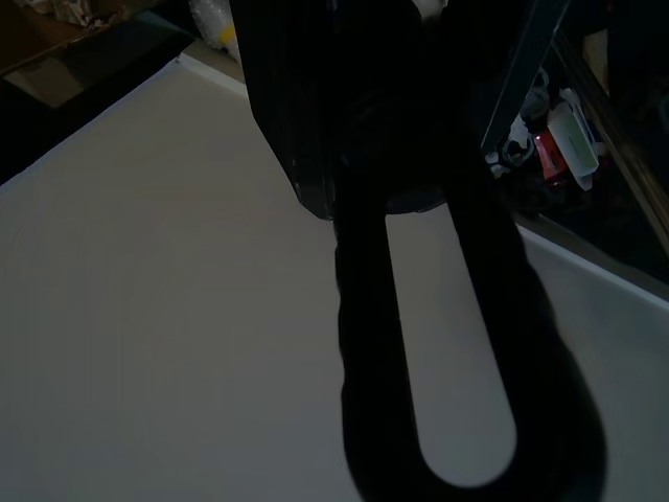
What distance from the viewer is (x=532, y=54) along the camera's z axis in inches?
2.60

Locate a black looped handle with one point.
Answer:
(461, 397)

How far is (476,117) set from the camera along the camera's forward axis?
0.071 m

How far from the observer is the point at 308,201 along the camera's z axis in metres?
0.084

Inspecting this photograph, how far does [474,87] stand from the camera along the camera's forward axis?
0.067 m

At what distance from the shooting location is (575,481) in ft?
0.160

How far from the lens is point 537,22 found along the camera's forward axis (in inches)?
2.41

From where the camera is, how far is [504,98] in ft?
0.234
